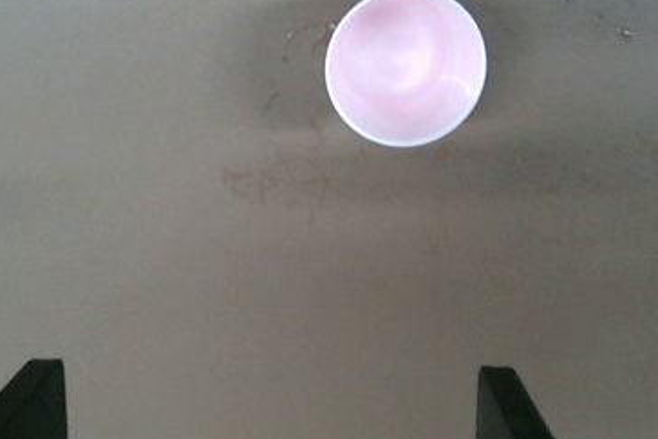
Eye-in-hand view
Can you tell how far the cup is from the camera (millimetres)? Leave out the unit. 385
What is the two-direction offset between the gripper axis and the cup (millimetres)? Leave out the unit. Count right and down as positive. (+59, -83)
